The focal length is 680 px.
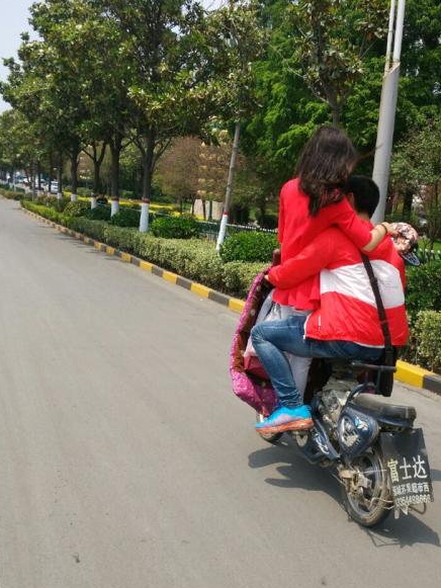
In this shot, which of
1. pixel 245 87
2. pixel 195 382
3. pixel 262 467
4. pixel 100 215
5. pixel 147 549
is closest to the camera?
pixel 147 549

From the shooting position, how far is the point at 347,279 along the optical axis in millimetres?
3391

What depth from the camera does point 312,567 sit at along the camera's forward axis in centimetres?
291

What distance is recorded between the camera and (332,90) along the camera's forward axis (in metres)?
10.5

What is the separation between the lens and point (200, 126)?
1836 centimetres

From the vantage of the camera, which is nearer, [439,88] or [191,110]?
[191,110]

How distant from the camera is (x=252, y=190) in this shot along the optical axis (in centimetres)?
3404

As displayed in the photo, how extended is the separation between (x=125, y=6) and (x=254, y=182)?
55.3 feet

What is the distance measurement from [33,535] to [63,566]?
319 millimetres

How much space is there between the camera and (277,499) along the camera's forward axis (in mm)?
3606

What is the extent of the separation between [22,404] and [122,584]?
2575 mm

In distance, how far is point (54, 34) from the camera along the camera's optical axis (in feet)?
60.5

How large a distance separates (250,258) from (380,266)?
26.6 ft

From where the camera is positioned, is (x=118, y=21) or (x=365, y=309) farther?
(x=118, y=21)

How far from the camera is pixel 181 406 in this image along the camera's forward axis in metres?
5.20

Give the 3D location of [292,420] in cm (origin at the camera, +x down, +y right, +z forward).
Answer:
(69, 39, 367)

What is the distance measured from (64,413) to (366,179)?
2701 mm

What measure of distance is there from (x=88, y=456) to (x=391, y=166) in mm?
21785

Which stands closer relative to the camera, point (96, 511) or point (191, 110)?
point (96, 511)

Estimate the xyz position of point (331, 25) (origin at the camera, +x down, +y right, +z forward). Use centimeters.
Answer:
(-400, 166, 1031)

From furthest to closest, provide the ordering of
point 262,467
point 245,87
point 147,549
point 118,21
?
point 118,21
point 245,87
point 262,467
point 147,549

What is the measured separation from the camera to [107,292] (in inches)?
439

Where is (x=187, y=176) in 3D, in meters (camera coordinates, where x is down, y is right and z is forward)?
(-7.17, -1.99, 42.29)
